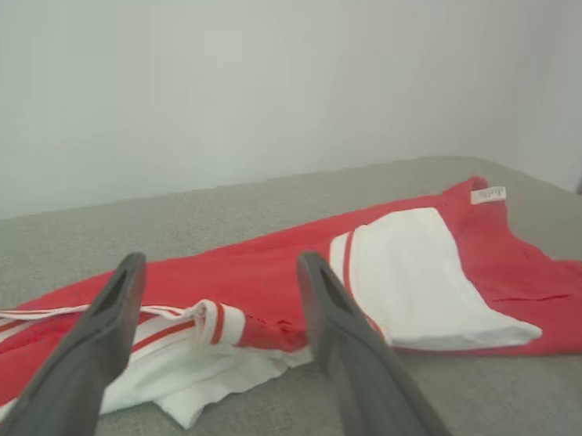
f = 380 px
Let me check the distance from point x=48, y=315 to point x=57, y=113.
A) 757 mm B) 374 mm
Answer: B) 374 mm
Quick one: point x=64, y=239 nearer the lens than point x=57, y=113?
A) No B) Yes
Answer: B) Yes
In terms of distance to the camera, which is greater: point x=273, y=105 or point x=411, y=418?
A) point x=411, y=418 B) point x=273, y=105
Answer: B) point x=273, y=105
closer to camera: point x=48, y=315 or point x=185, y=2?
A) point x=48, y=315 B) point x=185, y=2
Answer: A) point x=48, y=315
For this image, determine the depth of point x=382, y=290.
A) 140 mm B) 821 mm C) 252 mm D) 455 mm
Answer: C) 252 mm
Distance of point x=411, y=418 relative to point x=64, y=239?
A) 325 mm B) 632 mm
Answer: A) 325 mm
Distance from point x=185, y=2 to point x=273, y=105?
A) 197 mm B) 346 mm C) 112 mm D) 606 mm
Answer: A) 197 mm
